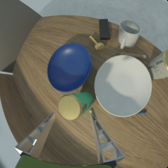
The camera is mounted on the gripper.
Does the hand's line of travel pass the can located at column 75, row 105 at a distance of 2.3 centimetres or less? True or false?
True.

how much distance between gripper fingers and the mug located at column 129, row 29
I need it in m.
0.341 metres.

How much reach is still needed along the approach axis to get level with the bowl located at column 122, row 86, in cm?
9.9 centimetres.

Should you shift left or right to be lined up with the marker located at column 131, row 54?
Right.

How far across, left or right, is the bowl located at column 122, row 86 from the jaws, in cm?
16.1 centimetres to the right.

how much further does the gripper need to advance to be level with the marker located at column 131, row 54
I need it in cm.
10.1 centimetres.

